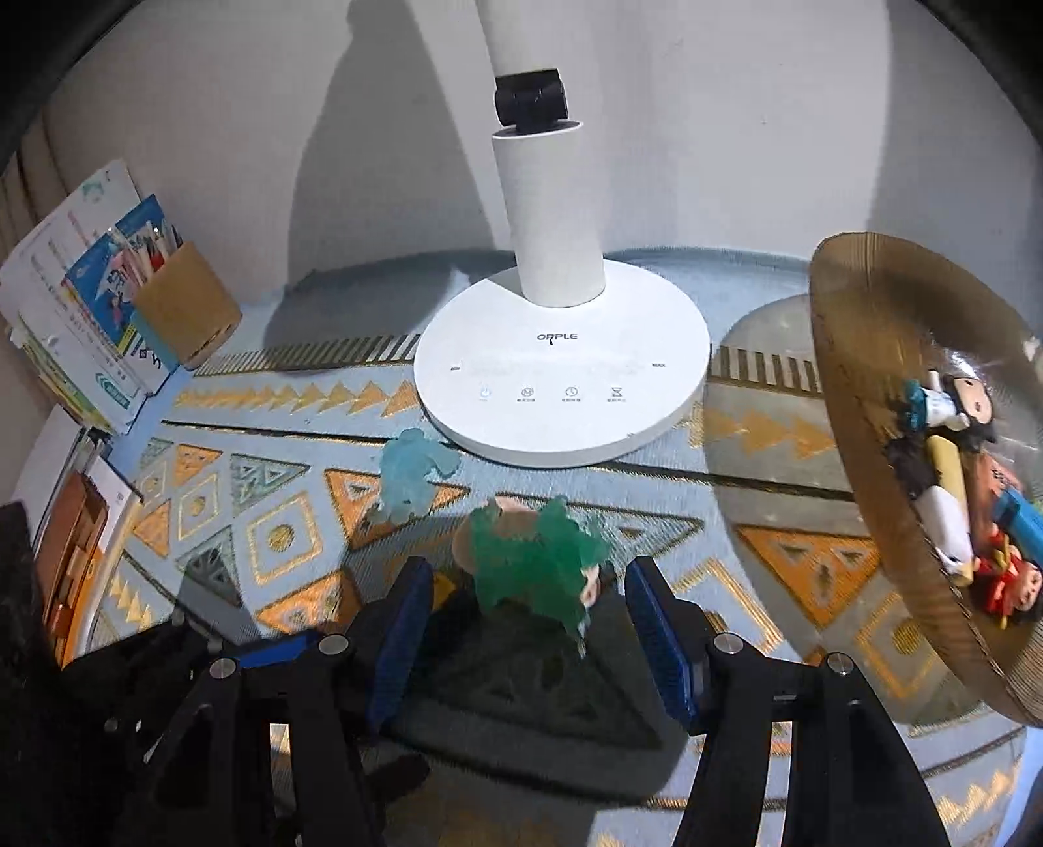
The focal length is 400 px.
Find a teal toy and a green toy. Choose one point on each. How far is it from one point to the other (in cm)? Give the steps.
Teal toy: at (411, 457), depth ≈ 16.9 cm
Green toy: at (538, 569), depth ≈ 12.8 cm
Gap in the image plane ≈ 6.5 cm
Depth gap = 16.9 − 12.8 = 4.1 cm
Distance = √(gap in the image plane² + depth gap²) = √(6.5² + 4.1²) = 7.7 cm
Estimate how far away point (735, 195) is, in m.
0.186
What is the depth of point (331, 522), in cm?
17.9
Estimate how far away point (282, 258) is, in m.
0.313
